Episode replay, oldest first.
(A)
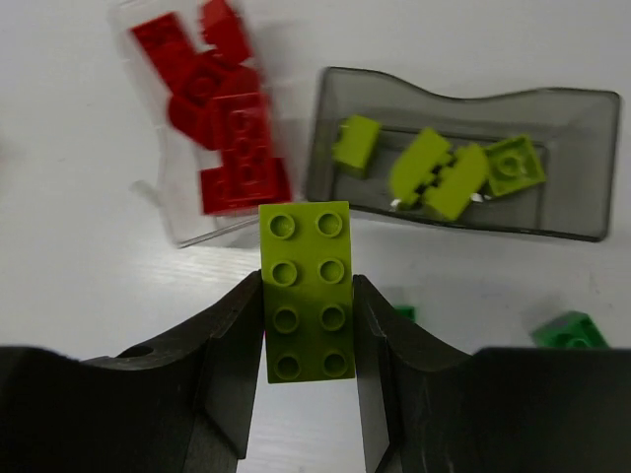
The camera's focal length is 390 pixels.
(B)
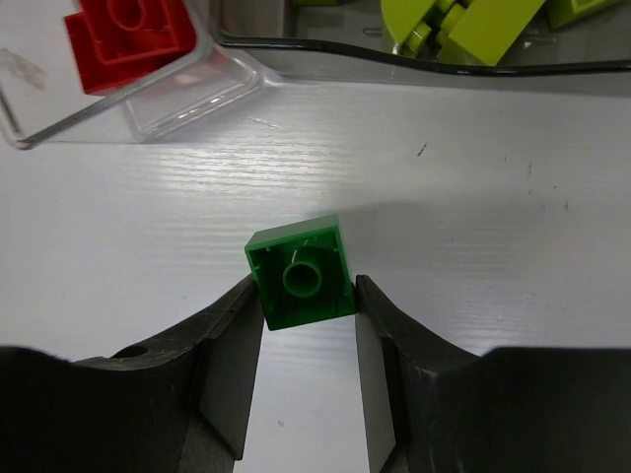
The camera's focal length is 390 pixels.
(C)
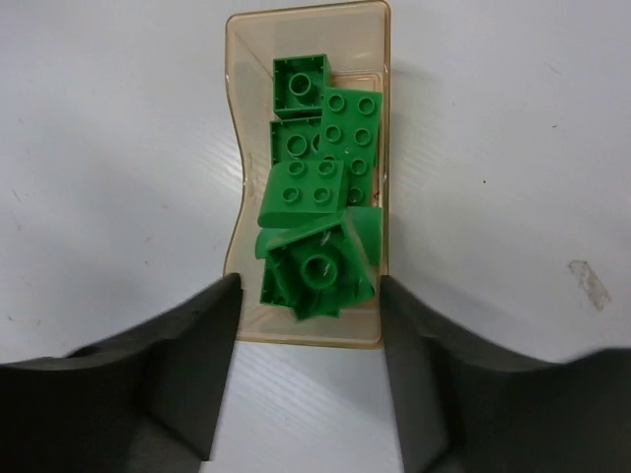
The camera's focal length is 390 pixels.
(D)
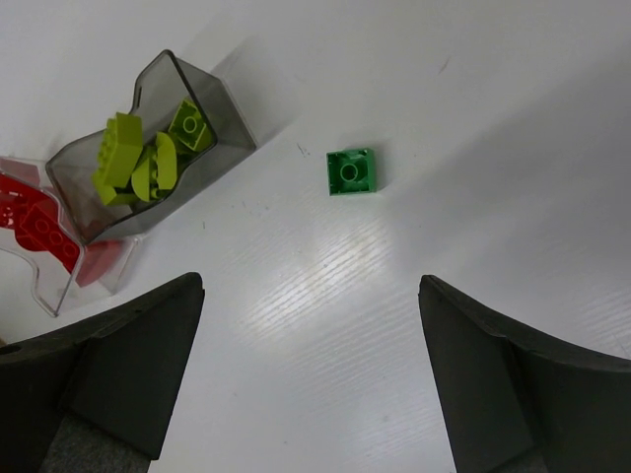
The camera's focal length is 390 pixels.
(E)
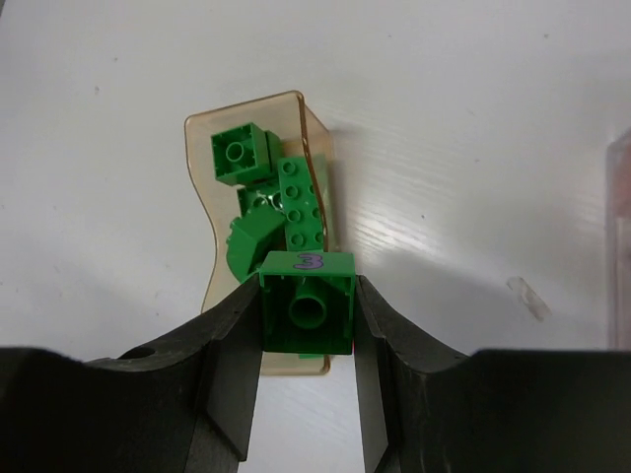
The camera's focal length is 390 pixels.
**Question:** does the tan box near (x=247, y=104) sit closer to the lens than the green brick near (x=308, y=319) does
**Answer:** No.

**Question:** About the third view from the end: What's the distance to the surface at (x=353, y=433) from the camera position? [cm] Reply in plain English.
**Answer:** That's 24.0 centimetres.

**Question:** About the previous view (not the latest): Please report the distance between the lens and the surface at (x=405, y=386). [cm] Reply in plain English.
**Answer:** 30.3 centimetres, roughly.

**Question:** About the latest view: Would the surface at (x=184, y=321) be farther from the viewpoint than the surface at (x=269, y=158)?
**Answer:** Yes.

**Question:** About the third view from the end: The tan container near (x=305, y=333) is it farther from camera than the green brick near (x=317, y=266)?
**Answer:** Yes.

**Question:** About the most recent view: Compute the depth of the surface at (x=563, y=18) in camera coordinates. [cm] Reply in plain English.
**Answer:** Roughly 23.5 centimetres from the viewpoint.

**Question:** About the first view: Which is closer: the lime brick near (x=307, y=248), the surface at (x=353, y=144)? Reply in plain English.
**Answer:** The lime brick near (x=307, y=248), by the look of it.

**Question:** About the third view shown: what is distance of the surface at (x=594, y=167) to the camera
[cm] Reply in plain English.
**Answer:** Around 21.5 centimetres.

